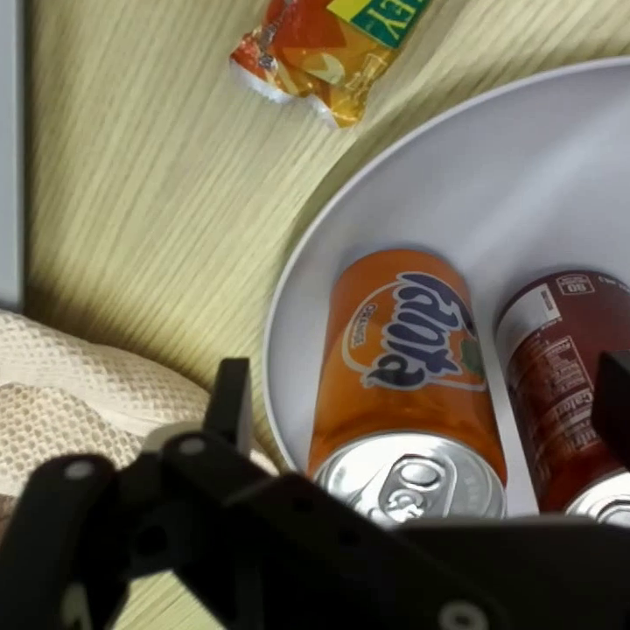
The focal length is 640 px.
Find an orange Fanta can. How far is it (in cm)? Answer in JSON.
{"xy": [407, 350], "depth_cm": 19.2}
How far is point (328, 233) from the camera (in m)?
0.24
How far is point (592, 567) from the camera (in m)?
0.09
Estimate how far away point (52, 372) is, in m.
0.26
